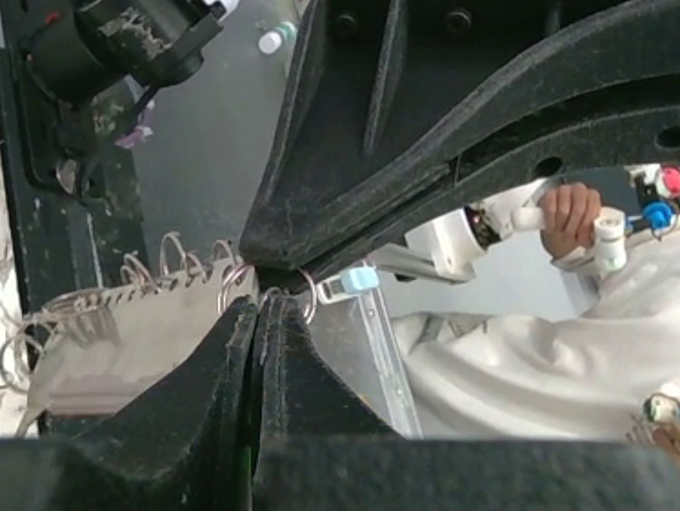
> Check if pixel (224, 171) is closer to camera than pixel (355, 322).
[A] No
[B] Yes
B
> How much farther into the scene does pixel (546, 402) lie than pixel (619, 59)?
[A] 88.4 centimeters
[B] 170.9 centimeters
A
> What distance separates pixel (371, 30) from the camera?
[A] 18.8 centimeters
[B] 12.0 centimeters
A
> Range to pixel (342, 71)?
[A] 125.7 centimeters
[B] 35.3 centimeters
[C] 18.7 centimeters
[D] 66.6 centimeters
C
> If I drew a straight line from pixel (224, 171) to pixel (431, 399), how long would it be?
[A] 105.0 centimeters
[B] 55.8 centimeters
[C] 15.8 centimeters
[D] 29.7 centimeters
B
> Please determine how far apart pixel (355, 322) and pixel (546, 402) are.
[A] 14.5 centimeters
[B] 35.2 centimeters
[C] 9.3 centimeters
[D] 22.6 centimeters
B
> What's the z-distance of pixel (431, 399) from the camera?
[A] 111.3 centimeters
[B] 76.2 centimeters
A
